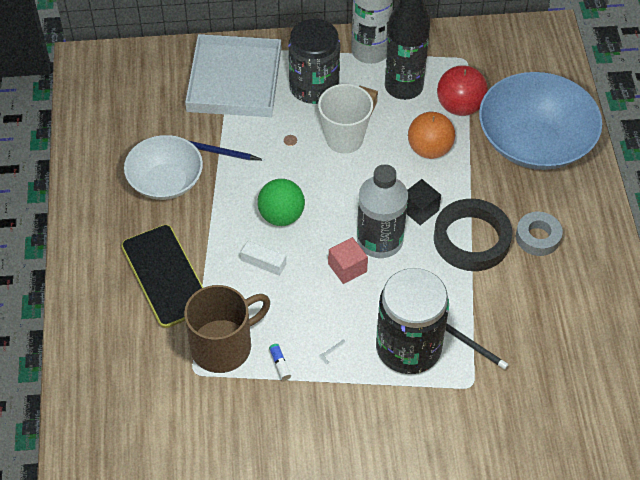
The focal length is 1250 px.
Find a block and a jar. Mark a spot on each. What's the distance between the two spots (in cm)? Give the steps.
Block: at (422, 202), depth ≈ 174.4 cm
Jar: at (412, 321), depth ≈ 152.8 cm
Difference in the image plane ≈ 15.5 cm
Depth difference = 174.4 - 152.8 = 21.6 cm
Distance = √(difference in the image plane² + depth difference²) = √(15.5² + 21.6²) = 26.6 cm
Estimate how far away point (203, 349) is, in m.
1.59
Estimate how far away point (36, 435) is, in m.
2.48
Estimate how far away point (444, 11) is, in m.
2.20
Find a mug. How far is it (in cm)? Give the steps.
Location: (221, 320)
Edges: (213, 371), (231, 288)
Size in the image = √((231 - 213)² + (371 - 288)²) = 85 px
Real size ≈ 11.1 cm
Depth = focal length · real size / size in the image = 1250 · 11.1 / 85 = 163.2 cm
